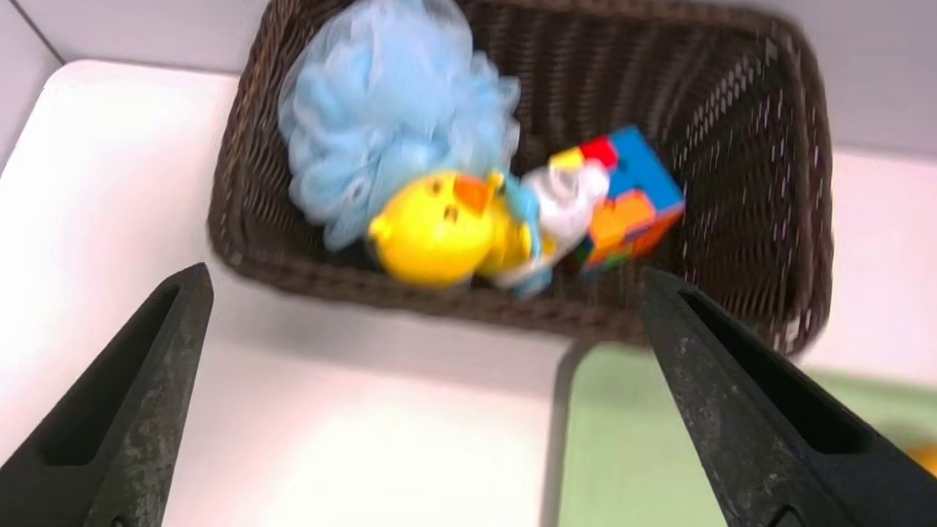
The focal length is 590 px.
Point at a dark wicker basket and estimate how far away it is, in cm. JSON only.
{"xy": [696, 70], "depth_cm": 33.9}
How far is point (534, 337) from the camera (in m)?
0.368
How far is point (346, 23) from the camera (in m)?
0.280
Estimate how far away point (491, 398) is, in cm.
35.6
